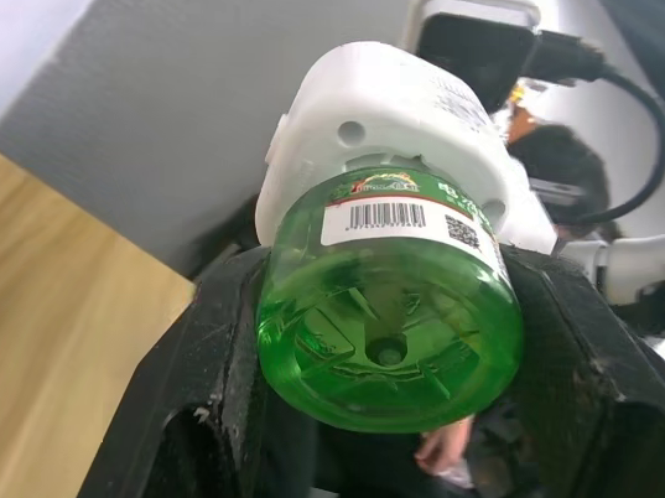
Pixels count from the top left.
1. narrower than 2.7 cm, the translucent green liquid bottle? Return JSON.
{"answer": false}
